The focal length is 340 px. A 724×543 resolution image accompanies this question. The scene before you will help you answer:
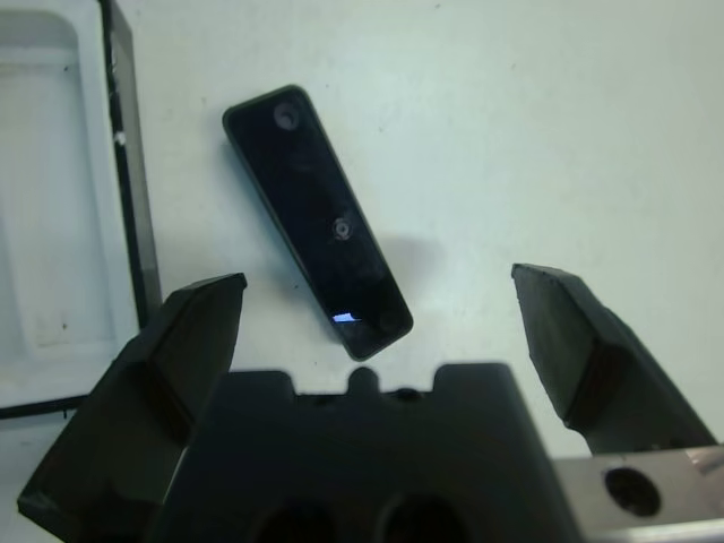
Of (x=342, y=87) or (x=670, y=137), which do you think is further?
(x=670, y=137)

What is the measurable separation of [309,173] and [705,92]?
0.255 meters

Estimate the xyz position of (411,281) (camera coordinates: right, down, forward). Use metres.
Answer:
(0.016, -0.004, 0.143)

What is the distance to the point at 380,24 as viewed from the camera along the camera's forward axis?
125 millimetres

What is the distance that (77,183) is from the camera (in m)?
0.097

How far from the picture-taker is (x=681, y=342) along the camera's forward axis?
216mm

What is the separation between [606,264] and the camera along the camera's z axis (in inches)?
7.21

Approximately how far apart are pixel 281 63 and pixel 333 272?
7.4 centimetres

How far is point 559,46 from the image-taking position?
155 millimetres

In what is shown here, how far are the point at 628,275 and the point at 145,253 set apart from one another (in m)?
0.230

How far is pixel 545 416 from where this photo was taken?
0.180m

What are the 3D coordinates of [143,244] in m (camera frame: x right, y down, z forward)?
(-0.064, -0.013, 0.093)

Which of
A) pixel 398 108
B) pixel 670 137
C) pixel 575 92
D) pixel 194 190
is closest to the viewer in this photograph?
pixel 194 190

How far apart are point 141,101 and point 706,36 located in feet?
1.003

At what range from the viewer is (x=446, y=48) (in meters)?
0.136

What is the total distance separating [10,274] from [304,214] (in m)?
0.086

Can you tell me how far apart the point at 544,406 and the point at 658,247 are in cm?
11.8

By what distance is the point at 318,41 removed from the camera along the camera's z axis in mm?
119

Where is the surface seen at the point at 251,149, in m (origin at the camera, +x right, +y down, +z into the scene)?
(-0.037, -0.043, 0.102)

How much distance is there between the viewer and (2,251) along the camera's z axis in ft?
0.303

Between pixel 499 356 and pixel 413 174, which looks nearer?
pixel 413 174

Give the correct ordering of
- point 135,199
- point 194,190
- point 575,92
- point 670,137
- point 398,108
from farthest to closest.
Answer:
point 670,137
point 575,92
point 398,108
point 194,190
point 135,199

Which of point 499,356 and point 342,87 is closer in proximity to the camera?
point 342,87
